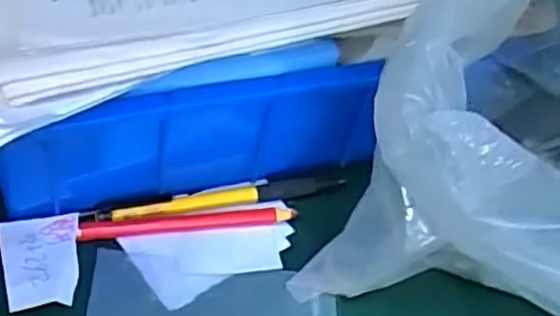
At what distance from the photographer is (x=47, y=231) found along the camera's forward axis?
372 millimetres

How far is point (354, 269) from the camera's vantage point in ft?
1.214

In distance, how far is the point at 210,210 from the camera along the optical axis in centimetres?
39.9

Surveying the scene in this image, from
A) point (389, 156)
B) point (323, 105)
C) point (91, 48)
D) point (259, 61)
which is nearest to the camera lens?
point (389, 156)

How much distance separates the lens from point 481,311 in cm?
38.7

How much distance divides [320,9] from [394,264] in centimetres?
12.5

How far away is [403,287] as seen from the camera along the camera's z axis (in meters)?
0.396

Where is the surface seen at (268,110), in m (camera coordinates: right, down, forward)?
(-0.006, -0.024, 0.383)

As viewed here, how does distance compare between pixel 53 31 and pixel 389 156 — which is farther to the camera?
pixel 53 31

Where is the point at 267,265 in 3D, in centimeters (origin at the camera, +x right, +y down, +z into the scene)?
(-0.7, 5.7, 38.6)

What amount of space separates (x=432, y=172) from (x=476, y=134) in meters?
0.020

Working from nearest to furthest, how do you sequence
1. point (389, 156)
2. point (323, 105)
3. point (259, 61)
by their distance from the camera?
point (389, 156)
point (259, 61)
point (323, 105)

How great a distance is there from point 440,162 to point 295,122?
0.150 m

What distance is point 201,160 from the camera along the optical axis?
1.348 feet

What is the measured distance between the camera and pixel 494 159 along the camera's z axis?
264 mm

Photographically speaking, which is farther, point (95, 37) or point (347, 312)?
point (347, 312)

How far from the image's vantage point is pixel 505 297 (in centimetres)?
39.1

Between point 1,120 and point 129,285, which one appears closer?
point 1,120

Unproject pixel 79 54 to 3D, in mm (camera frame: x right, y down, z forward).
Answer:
(-86, -44, 315)

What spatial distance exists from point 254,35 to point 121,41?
59 mm

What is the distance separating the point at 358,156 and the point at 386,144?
0.148 meters

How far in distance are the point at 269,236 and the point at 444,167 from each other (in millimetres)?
162

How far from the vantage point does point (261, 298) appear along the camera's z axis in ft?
1.230
